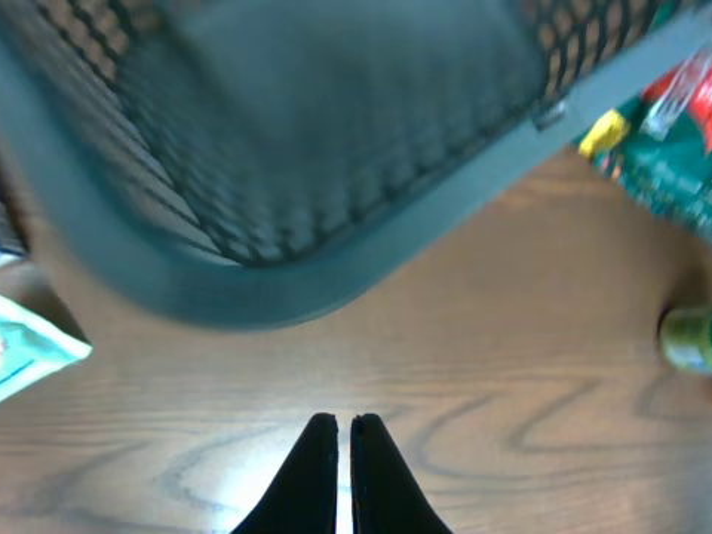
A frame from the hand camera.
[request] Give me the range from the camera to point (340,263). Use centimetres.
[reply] 15.4
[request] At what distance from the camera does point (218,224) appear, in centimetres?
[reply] 39.5
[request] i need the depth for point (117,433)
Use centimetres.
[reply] 38.7
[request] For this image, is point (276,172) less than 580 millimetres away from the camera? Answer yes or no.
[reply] Yes.
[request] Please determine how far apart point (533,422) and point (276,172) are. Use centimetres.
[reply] 32.9
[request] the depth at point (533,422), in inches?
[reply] 17.9
